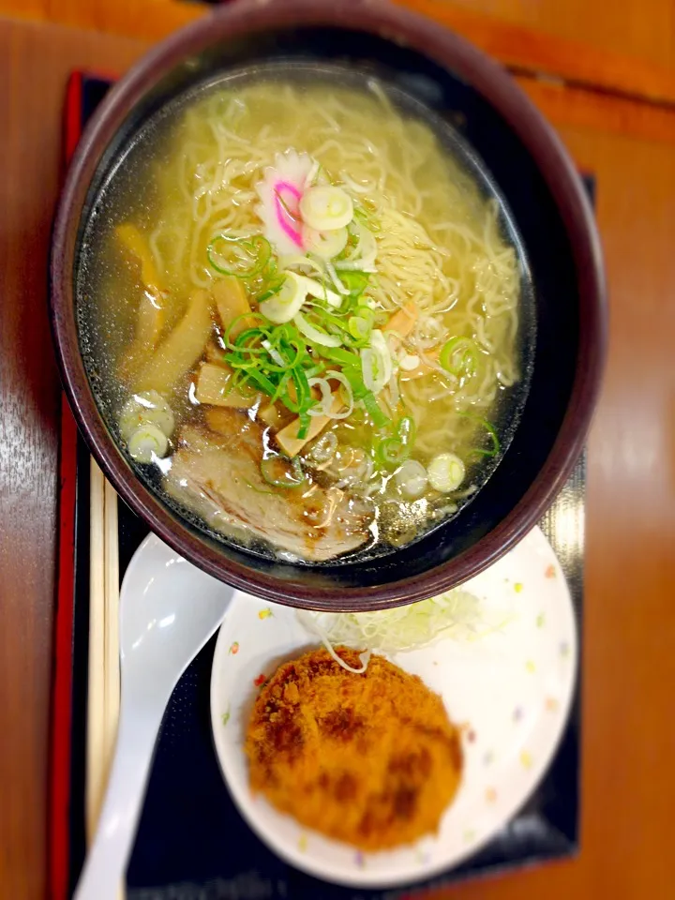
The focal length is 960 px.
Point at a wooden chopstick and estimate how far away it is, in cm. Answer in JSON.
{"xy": [97, 656], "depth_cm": 37.4}
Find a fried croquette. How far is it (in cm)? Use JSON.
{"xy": [354, 750], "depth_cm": 41.2}
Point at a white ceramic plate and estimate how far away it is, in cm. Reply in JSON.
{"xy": [472, 695], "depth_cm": 43.1}
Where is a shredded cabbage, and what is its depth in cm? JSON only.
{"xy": [398, 625], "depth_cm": 41.0}
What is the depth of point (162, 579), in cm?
37.7
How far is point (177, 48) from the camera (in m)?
0.32
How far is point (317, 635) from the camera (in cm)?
40.5
